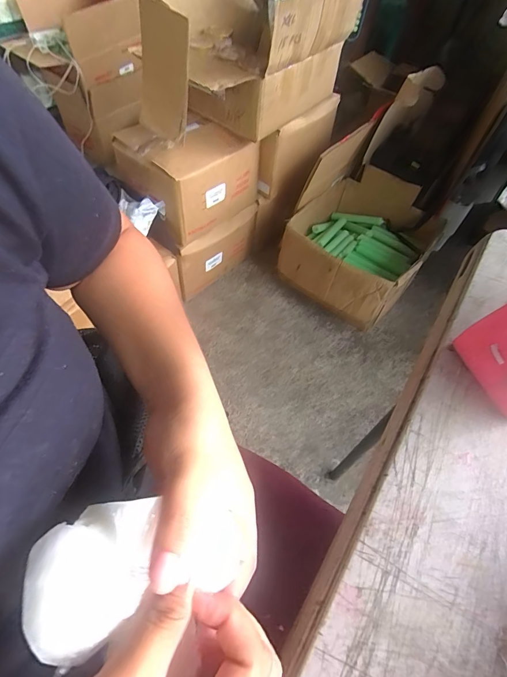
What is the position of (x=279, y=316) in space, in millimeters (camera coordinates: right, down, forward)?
(92, -77, 1225)

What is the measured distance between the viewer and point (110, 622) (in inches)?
6.23

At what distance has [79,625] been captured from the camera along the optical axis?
0.154 m

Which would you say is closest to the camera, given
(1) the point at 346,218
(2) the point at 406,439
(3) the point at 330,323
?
(2) the point at 406,439

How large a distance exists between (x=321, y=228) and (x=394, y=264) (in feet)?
1.031

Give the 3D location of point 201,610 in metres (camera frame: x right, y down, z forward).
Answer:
(-0.024, 0.127, 0.164)

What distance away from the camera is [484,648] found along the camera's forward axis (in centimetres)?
19.2

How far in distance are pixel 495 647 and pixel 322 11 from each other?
42.54 inches

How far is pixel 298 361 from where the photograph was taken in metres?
1.145

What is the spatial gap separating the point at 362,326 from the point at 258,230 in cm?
68.3

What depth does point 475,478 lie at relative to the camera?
0.802ft

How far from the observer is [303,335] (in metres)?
1.201

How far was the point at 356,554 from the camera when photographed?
0.218 meters

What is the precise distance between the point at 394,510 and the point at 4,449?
22.8cm

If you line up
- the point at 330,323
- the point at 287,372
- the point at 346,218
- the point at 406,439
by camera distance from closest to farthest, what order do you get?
the point at 406,439 < the point at 287,372 < the point at 330,323 < the point at 346,218

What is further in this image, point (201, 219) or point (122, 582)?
point (201, 219)

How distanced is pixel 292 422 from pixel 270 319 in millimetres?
373

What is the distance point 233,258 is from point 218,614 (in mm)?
1189

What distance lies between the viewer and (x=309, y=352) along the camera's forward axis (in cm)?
116.9

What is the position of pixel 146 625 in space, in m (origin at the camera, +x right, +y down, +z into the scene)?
(-0.047, 0.125, 0.153)

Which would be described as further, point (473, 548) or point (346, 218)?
point (346, 218)

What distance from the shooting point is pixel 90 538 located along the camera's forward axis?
172 mm

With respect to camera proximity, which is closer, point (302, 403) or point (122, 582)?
point (122, 582)
